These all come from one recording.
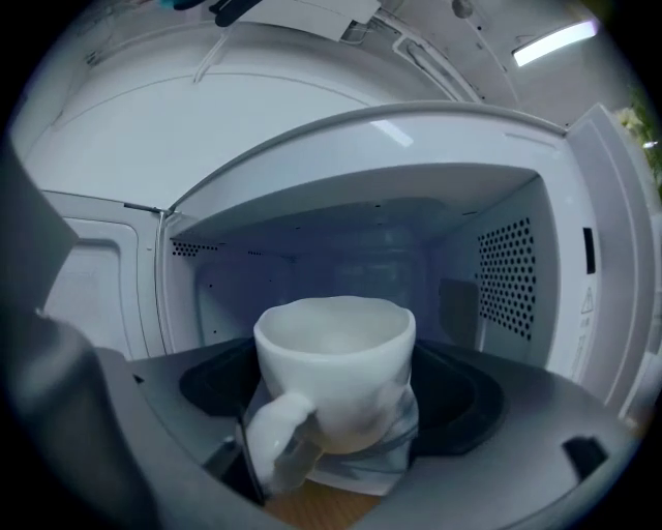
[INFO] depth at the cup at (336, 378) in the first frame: 2.0 inches
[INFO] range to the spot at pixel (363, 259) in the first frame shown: 12.5 inches
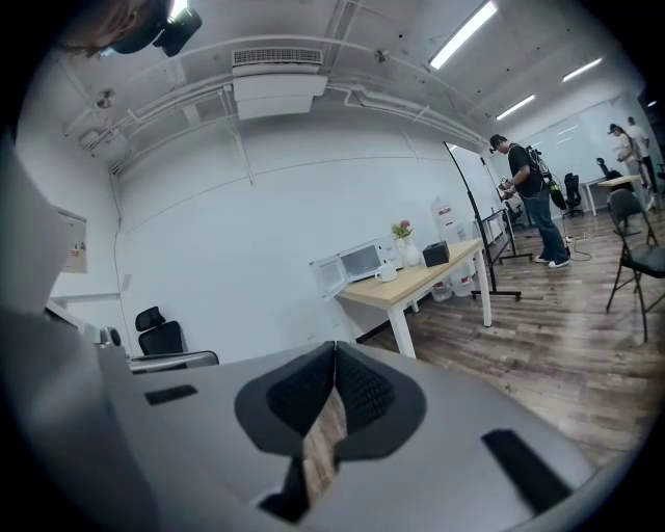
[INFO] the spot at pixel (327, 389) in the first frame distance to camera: 2.1 inches
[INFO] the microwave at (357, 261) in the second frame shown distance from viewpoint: 47.2 inches
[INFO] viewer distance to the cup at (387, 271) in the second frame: 33.6 inches
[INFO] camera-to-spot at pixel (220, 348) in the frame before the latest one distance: 2.2 inches
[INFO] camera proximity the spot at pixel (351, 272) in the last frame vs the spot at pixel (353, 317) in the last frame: the spot at pixel (351, 272) in the last frame
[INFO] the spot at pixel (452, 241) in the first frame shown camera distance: 6.0 inches
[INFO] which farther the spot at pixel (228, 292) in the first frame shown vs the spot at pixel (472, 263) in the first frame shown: the spot at pixel (228, 292) in the first frame shown
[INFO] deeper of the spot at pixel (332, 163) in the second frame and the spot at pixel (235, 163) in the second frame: the spot at pixel (332, 163) in the second frame
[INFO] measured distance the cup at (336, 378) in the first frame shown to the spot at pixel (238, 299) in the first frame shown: 9.1 inches
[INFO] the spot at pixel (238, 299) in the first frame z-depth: 8.8 inches
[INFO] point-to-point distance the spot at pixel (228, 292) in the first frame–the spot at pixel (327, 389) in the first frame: 8.6 inches
